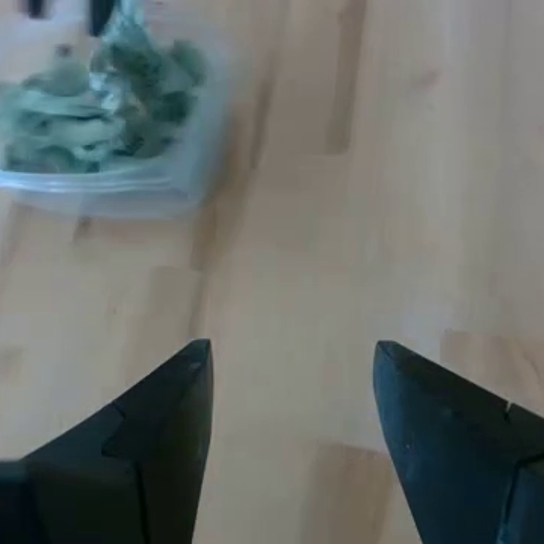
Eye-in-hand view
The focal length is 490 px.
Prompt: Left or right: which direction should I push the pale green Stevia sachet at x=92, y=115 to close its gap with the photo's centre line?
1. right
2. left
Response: 1

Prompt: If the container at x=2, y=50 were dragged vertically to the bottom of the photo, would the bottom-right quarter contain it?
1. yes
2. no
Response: 2

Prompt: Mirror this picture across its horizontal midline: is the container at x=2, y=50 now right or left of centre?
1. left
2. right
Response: 1

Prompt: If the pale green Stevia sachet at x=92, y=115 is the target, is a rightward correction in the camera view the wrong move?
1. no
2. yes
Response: 2

